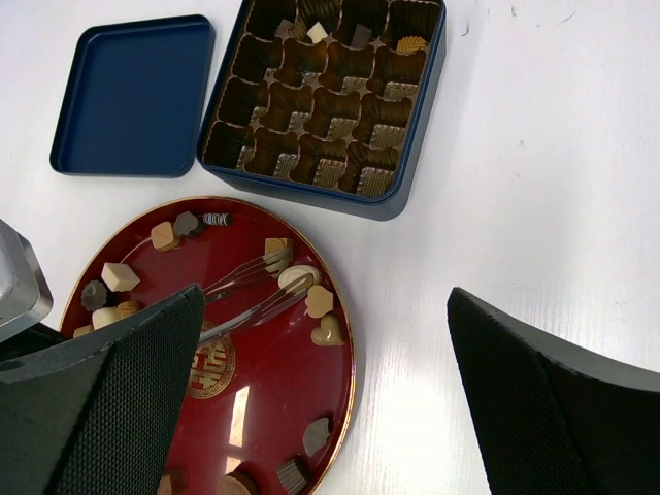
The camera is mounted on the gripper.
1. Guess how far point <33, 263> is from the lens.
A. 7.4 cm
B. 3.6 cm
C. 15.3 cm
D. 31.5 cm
C
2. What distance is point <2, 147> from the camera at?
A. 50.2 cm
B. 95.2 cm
A
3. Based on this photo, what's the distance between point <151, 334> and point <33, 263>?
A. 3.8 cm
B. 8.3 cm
B
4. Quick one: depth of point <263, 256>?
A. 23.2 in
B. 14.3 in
B
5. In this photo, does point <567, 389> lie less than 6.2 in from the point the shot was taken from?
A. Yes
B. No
A
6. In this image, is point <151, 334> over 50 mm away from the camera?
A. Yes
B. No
A
